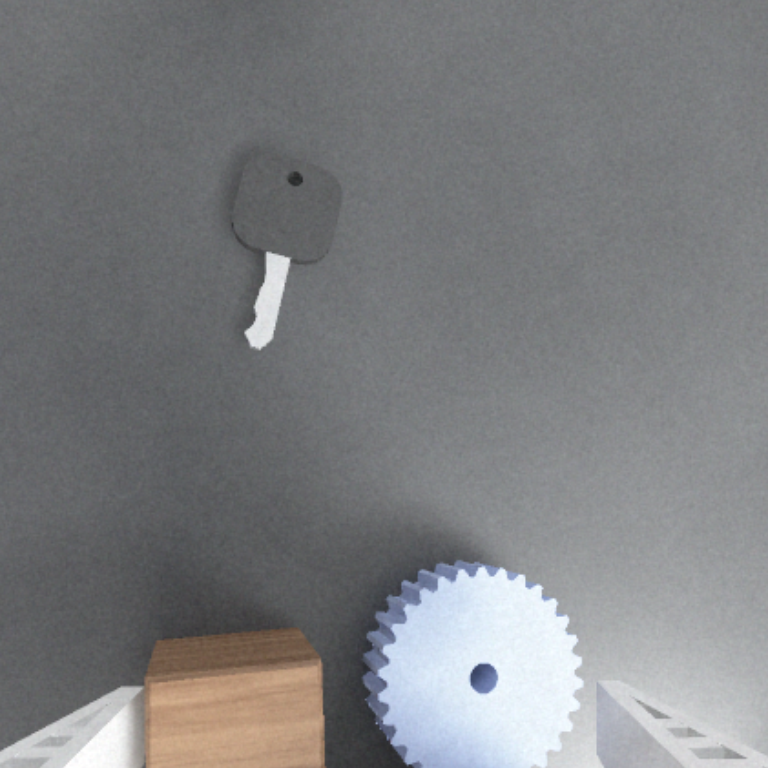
Determine the axial distance between the fingertips and the key located at (283,227).
(A) 3.9 cm (B) 1.2 cm (C) 2.1 cm (D) 7.2 cm
-> A
Which horizontal and vertical shift centers the end effector on the key located at (283,227)?
(A) right 2.2 cm; down 10.8 cm (B) left 2.2 cm; up 10.8 cm (C) left 2.2 cm; down 10.8 cm (D) right 2.2 cm; up 10.8 cm
-> B
Which way is the block located at (232,723), left or right of the gripper jaws?
(A) right (B) left
-> B
how much to nudge the hand left or right for the gear located at (502,690)
(A) right 3.0 cm (B) left 3.0 cm
-> A
